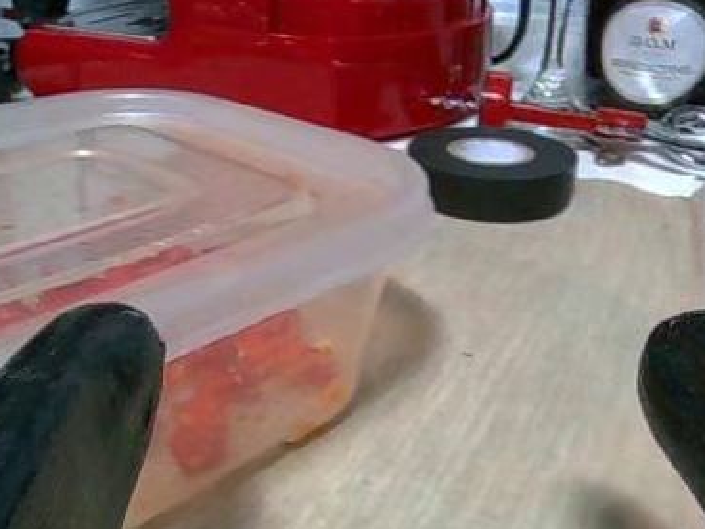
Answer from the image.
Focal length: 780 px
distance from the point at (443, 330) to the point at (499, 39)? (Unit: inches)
12.3 inches

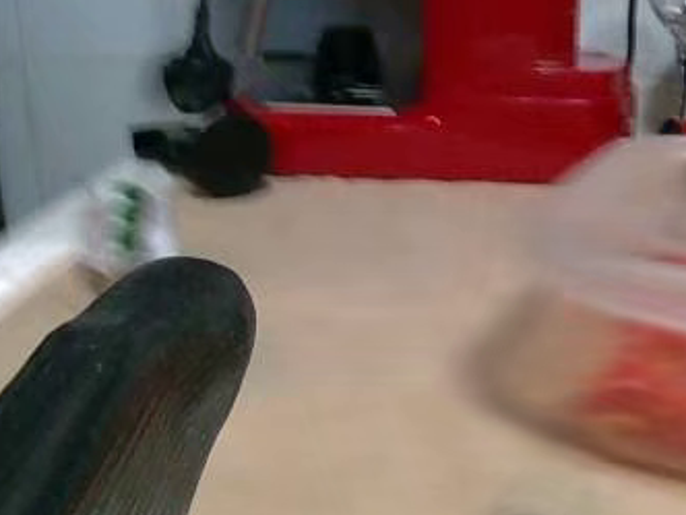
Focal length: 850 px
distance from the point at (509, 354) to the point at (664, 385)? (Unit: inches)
2.6 inches

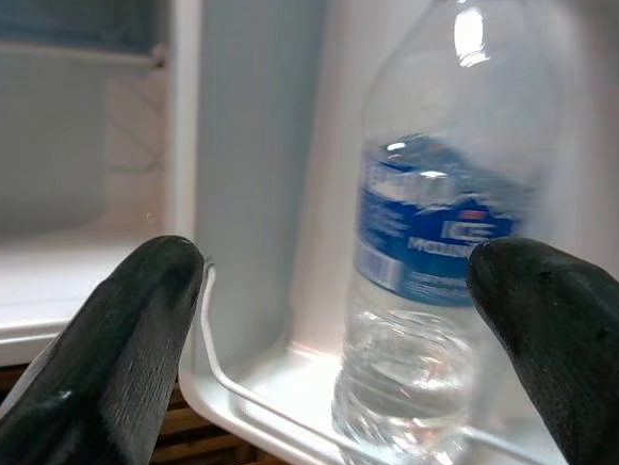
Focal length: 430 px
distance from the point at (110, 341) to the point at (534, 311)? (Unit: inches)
2.8 inches

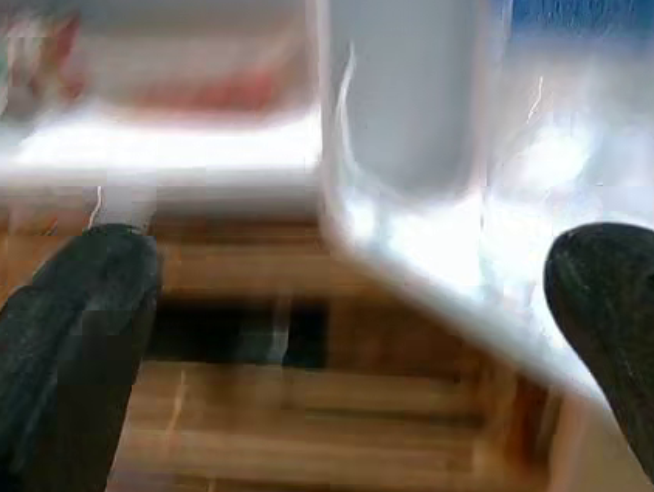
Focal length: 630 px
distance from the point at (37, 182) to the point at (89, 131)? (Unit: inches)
2.9 inches

